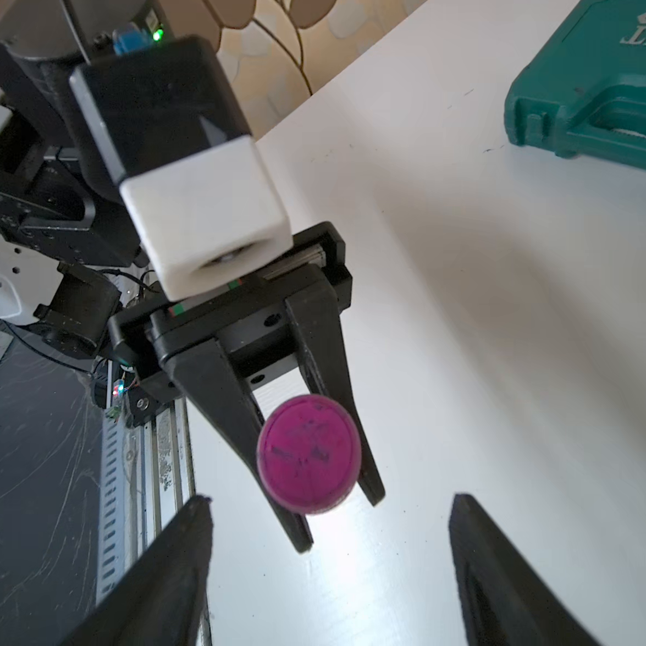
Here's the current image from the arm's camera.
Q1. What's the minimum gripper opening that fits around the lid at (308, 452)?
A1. I'd say 0.035 meters.

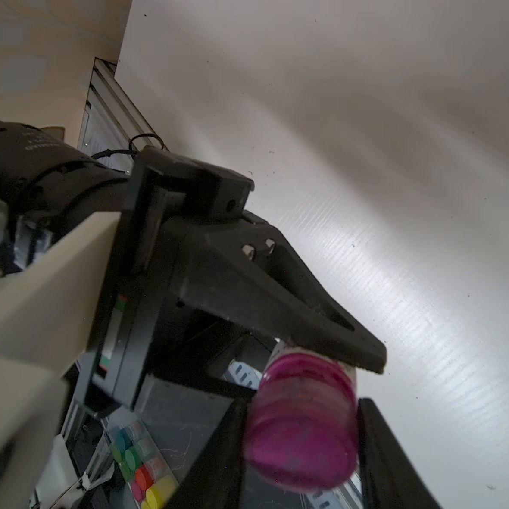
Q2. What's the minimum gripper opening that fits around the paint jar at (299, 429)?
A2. I'd say 0.032 meters.

